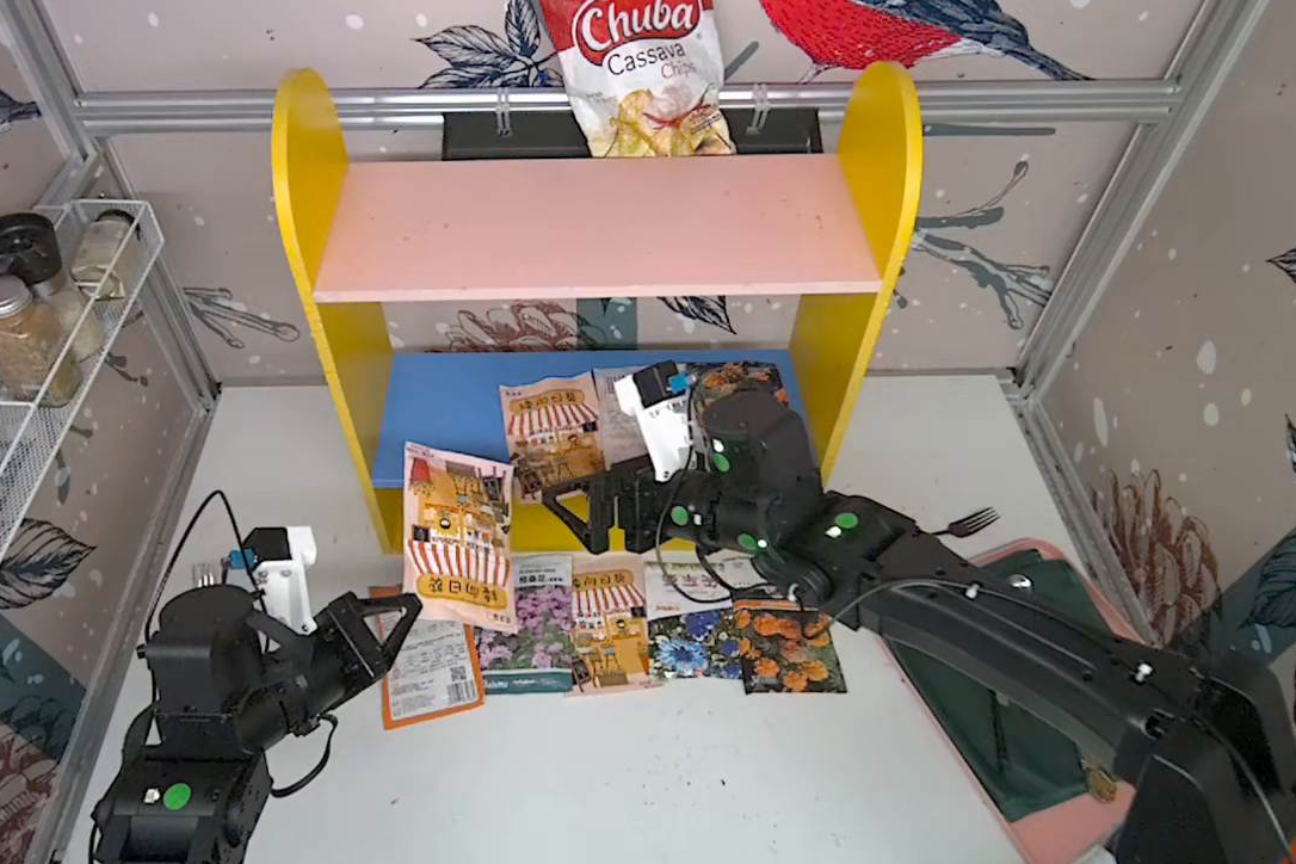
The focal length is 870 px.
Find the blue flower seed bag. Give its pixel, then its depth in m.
(672, 655), 0.955 m
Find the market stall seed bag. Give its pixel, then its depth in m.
(610, 622), 0.986 m
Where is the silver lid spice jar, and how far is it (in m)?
(17, 333), 0.722 m
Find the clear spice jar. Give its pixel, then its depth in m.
(98, 270), 0.847 m
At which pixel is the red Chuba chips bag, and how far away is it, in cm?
(643, 65), 84.5 cm
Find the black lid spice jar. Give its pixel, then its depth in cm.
(26, 246), 74.2 cm
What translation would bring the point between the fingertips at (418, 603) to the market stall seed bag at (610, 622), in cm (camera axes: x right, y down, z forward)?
17.3, 6.6, 25.4
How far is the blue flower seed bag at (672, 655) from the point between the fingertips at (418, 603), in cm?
34.2
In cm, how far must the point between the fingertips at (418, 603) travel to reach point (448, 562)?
4.9
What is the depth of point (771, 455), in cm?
58.5
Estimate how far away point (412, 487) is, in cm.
78.9
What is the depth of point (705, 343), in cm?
125.6
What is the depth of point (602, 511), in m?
0.675
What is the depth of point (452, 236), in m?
0.796
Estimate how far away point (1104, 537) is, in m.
1.114
